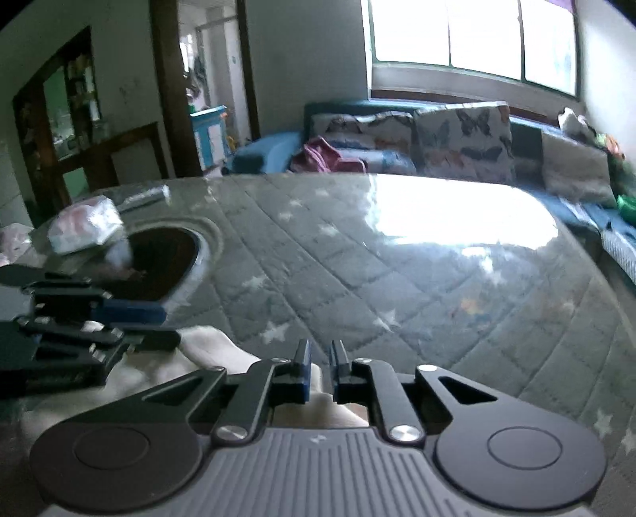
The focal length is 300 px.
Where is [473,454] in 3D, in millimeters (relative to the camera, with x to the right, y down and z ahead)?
(31, 36, 45)

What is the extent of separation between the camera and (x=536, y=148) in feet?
4.292

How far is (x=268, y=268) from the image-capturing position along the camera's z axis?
1.029 ft

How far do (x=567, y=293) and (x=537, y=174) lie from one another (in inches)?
66.53

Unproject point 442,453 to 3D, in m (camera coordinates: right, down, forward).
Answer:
(0.025, 0.036, 0.048)

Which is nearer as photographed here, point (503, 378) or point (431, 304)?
point (503, 378)

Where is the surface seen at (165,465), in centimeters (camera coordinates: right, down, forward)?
(-3.0, 3.7, 4.3)

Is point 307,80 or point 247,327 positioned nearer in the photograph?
point 247,327

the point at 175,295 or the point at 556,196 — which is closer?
the point at 175,295

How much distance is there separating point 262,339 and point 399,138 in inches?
62.31

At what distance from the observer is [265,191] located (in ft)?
1.663

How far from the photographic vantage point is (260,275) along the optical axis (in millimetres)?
304

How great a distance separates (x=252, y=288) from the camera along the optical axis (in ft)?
0.948

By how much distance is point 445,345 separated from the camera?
0.679 feet

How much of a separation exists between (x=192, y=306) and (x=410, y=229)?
26.7cm

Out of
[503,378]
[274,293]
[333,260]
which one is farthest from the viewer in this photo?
[333,260]

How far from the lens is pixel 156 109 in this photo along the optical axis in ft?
5.184

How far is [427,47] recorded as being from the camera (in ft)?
5.527

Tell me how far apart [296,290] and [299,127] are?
1.970 m

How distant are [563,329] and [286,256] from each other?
0.975 ft

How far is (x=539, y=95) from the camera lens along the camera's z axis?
4.960 feet

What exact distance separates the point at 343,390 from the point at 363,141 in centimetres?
168.7

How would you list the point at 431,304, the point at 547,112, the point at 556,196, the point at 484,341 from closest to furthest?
1. the point at 484,341
2. the point at 431,304
3. the point at 556,196
4. the point at 547,112
